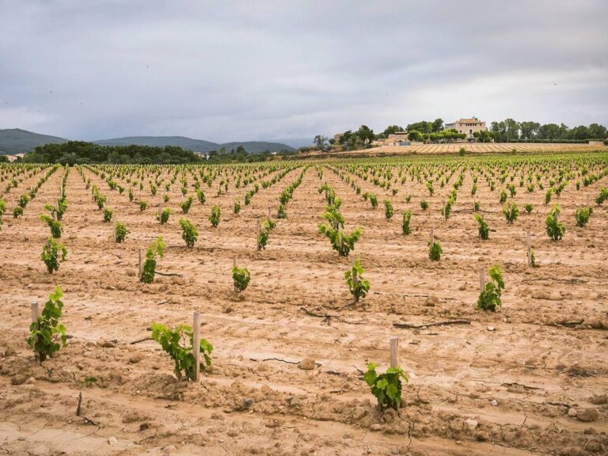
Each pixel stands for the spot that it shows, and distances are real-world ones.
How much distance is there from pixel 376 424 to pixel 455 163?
59975 mm

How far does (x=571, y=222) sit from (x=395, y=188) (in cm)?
1541

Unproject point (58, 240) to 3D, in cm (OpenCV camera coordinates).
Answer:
(-730, 36, 1472)

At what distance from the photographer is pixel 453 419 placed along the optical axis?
5.21 metres

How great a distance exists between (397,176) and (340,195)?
1698cm

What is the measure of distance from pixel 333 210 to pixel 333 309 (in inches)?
298

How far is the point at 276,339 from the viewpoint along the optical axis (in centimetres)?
737

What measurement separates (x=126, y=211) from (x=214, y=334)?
15.9 meters

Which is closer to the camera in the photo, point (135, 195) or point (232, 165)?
point (135, 195)

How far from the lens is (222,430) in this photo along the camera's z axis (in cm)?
510

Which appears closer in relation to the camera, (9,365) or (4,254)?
(9,365)

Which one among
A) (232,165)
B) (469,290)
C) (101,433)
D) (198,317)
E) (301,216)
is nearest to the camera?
(101,433)

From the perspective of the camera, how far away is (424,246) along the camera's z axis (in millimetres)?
13603

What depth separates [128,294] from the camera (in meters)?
9.51

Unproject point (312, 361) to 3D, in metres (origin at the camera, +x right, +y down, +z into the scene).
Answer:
(0.11, 1.74, 6.52)

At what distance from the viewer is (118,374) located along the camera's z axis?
621cm

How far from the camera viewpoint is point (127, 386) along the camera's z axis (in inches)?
234

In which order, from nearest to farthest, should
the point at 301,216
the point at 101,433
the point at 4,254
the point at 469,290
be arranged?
the point at 101,433
the point at 469,290
the point at 4,254
the point at 301,216

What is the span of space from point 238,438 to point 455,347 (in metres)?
3.45

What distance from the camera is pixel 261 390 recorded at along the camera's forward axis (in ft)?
19.0

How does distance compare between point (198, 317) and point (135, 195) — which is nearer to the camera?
point (198, 317)

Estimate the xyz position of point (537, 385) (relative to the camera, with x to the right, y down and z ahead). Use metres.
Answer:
(2.74, 1.85, 5.90)

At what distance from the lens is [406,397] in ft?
18.7
